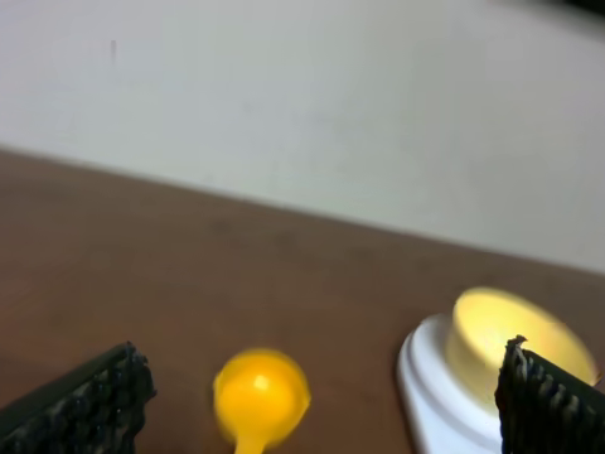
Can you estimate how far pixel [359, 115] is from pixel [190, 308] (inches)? 14.1in
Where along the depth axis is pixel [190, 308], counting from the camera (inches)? 15.5in
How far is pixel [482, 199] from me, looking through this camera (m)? 0.658m
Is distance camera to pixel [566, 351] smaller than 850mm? yes
